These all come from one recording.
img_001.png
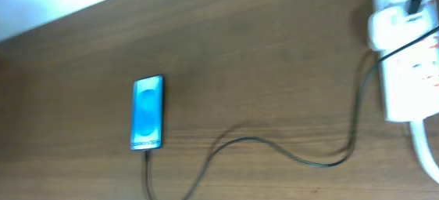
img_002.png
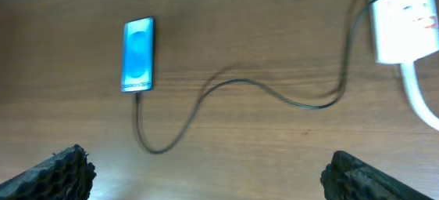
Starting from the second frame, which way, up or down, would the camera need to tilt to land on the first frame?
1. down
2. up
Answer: 2
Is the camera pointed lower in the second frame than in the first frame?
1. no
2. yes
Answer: 2
